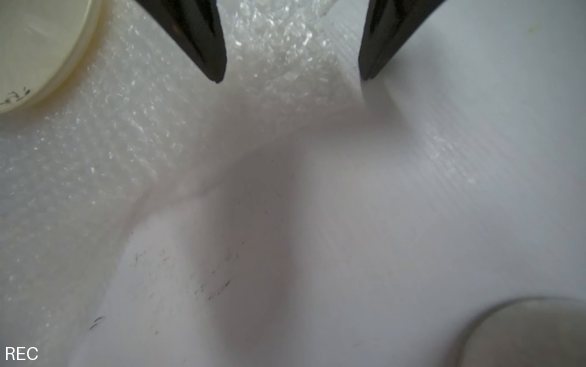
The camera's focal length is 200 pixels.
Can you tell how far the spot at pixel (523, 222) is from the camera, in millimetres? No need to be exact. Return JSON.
{"estimate_mm": 72}
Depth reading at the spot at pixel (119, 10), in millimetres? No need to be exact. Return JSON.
{"estimate_mm": 148}
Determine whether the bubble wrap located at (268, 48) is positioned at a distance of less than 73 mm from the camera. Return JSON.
{"estimate": false}
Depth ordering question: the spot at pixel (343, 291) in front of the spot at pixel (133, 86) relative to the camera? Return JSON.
{"estimate": true}
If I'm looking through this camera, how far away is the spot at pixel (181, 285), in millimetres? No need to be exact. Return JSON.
{"estimate_mm": 113}
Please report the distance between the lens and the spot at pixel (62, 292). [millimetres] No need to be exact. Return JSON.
{"estimate_mm": 137}
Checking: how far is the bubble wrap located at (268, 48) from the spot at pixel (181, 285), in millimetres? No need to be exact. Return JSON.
{"estimate_mm": 134}
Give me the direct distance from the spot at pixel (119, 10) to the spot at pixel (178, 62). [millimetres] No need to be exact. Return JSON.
{"estimate_mm": 67}
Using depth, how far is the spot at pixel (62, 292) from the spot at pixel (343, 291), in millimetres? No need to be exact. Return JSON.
{"estimate_mm": 184}
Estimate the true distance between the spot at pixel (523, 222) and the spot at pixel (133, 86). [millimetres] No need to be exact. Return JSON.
{"estimate_mm": 215}
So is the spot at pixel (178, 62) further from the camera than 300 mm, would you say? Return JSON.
{"estimate": false}
